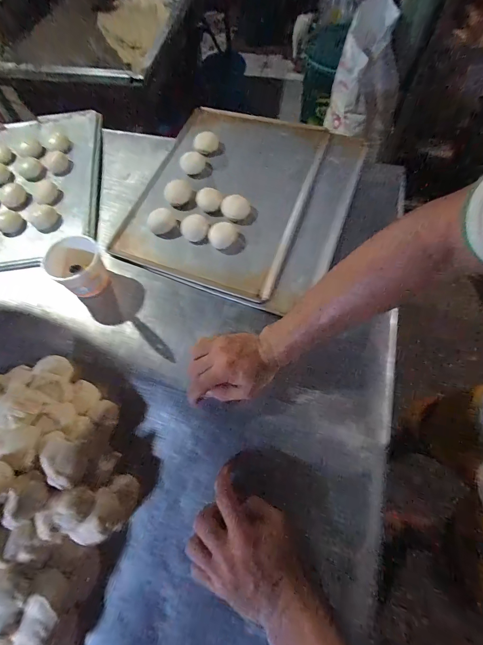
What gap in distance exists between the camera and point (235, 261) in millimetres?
557

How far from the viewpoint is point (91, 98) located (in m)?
1.059

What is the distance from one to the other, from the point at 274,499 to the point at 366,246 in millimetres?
333

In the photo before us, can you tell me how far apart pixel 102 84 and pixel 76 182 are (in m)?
0.670

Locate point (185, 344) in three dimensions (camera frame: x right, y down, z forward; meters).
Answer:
(-0.094, 0.034, 0.498)

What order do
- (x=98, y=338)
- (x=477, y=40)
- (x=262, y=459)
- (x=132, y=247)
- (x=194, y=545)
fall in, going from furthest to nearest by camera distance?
(x=477, y=40)
(x=132, y=247)
(x=98, y=338)
(x=262, y=459)
(x=194, y=545)

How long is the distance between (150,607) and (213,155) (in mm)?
748

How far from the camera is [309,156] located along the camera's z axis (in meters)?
0.617

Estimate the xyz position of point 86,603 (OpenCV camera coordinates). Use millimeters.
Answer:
(-180, 319, 368)

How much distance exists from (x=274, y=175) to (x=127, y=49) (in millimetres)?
1522

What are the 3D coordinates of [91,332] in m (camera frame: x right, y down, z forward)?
(-0.258, 0.014, 0.508)

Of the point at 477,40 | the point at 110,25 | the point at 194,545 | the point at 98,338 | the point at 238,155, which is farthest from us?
the point at 110,25

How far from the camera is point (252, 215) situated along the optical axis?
58.9cm

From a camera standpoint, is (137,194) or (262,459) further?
(137,194)

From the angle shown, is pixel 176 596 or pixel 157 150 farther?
pixel 157 150

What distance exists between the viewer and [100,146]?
2.200 feet

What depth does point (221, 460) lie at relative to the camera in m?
0.429

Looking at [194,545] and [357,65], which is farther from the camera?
[357,65]

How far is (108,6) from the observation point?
1.295 m

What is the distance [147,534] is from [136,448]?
10.2cm

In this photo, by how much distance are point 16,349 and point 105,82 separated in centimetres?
102.0

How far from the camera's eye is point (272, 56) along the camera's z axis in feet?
6.523

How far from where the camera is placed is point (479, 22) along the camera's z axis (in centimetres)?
80.6
